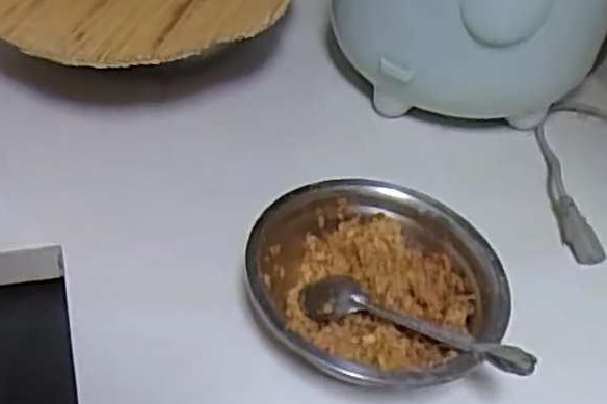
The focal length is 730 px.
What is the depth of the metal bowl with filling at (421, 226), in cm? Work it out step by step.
Opposite edges: (246, 284), (509, 284)
Real size across the line of sight ≈ 18.2 cm
Apparent size = 509 − 246 = 263 px
Distance from the camera = focal length × real size ÷ apparent size = 730 × 18.2 ÷ 263 = 50.5 cm
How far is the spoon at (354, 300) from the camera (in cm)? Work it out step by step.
Opposite edges: (300, 292), (534, 356)
Real size across the line of sight ≈ 16.0 cm
Apparent size = √((534 − 300)² + (356 − 292)²) = 243 px
Distance from the camera = focal length × real size ÷ apparent size = 730 × 16.0 ÷ 243 = 48.1 cm
